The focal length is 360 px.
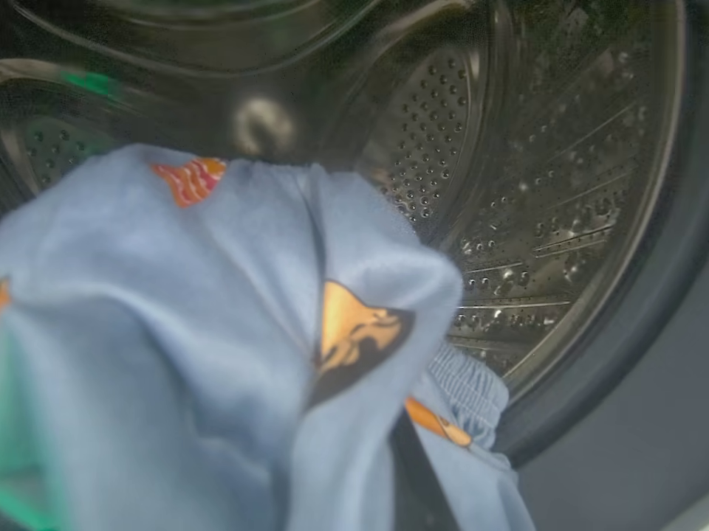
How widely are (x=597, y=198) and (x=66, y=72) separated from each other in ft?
1.489

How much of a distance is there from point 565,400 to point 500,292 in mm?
191

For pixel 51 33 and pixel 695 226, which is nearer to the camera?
pixel 695 226

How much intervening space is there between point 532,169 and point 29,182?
49.3 centimetres

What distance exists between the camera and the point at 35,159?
328 mm

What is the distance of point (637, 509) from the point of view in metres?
0.133

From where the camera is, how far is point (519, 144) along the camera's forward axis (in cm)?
37.4

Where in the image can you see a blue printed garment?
[204, 310]

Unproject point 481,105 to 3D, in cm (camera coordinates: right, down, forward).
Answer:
(13.9, -17.5, 40.3)

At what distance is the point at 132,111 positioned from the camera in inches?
12.45

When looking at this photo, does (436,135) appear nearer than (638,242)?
No

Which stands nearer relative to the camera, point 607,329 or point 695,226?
point 695,226

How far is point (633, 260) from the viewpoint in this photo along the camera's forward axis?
162mm

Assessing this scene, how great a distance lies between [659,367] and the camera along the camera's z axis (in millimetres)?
142

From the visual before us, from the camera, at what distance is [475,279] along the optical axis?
0.392 metres

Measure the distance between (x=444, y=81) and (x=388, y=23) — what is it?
88mm

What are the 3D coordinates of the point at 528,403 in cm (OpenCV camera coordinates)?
(9.5, 7.6, 19.3)

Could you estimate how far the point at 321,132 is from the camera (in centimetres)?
36.2
